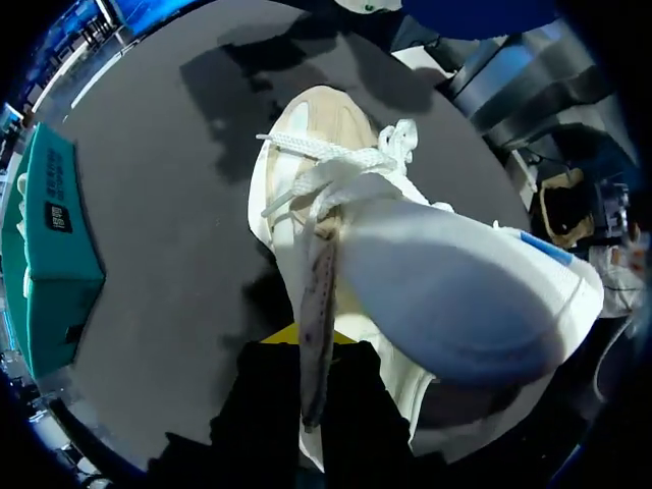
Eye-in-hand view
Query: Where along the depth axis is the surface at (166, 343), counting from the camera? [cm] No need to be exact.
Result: 20 centimeters
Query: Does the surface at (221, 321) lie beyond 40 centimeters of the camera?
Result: No
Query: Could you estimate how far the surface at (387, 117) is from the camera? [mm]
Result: 252 millimeters
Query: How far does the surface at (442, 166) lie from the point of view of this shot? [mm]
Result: 254 millimeters
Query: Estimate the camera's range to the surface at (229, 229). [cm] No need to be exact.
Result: 22 centimeters
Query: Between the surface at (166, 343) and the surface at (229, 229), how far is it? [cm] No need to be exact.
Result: 17 centimeters
